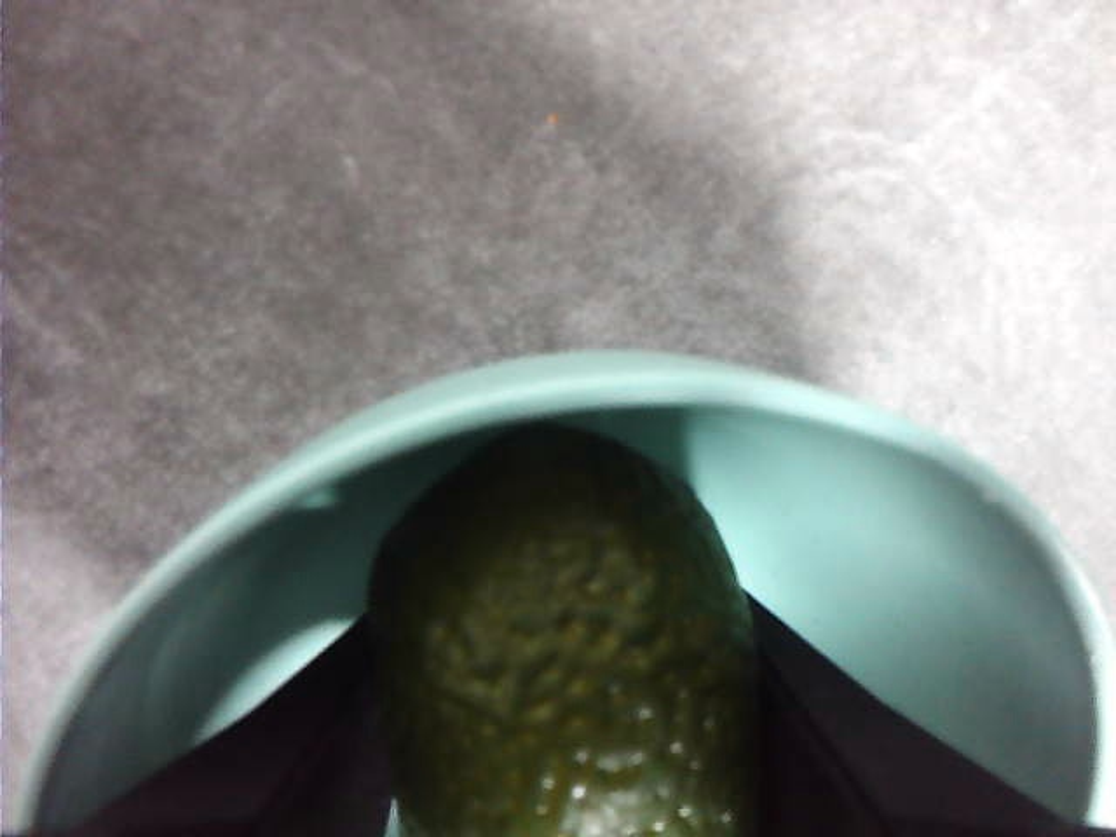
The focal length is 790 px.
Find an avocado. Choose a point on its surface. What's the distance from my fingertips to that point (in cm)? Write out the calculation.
Where the fingertips would meet: pixel (577, 609), depth ≈ 12.3 cm
Avocado: pixel (567, 647), depth ≈ 7.5 cm
Ahead = object depth - fingertip depth = 7.5 - 12.3 = -4.8 cm
Right of the fingertips ≈ -0.1 cm
Down from the fingertips ≈ -0.8 cm
Distance = sqrt(ahead^2 + right^2 + down^2) = sqrt((-4.8)^2 + (-0.1)^2 + (-0.8)^2) = 4.9 cm
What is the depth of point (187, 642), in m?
0.13
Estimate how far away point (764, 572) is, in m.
0.14
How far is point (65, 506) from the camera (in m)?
0.12
